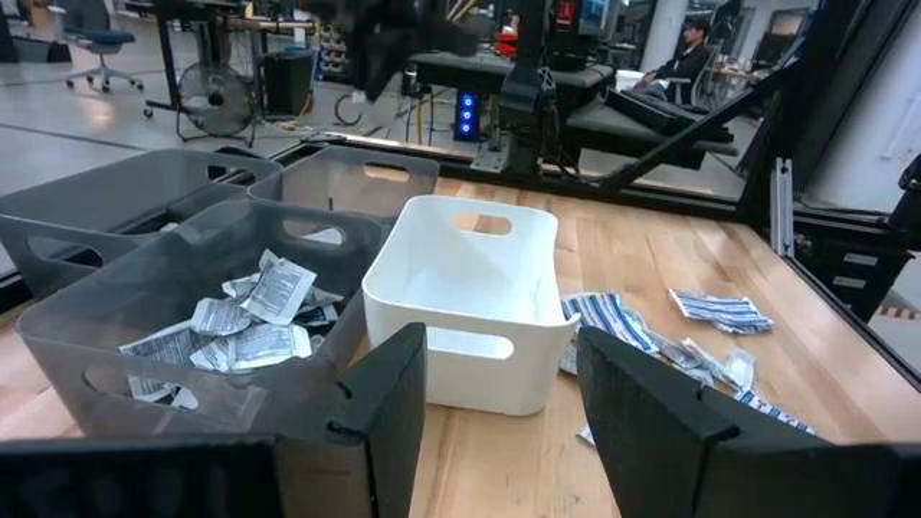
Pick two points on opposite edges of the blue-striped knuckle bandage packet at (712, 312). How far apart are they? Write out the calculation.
Physical size ≈ 8.6 cm
Opposite edges: (679, 308), (767, 319)
Size in the image = √((767 − 679)² + (319 − 308)²) = 89 px
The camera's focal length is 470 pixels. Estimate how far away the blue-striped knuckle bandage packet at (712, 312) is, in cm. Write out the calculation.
Depth = focal length × physical size / size in the image = 470 × 8.6 / 89 = 45.4 cm
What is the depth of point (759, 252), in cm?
60.7
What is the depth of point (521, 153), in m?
0.774
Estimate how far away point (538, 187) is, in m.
0.754
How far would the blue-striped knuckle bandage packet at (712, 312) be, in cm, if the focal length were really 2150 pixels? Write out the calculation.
Depth = focal length × physical size / size in the image = 2150 × 8.6 / 89 = 207.8 cm
